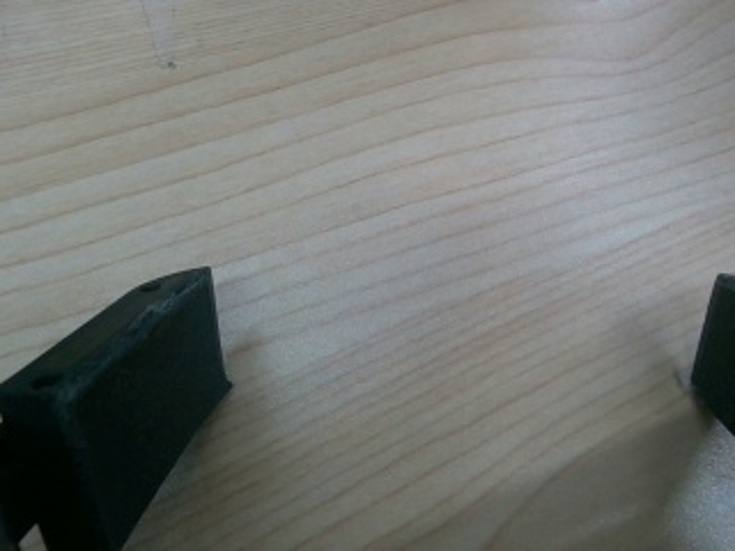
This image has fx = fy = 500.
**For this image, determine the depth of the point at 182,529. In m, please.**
0.093 m

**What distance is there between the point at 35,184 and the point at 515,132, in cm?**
11.8 cm

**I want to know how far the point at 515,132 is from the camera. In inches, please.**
4.8 in

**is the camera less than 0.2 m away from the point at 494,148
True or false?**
True

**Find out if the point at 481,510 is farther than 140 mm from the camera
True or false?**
False

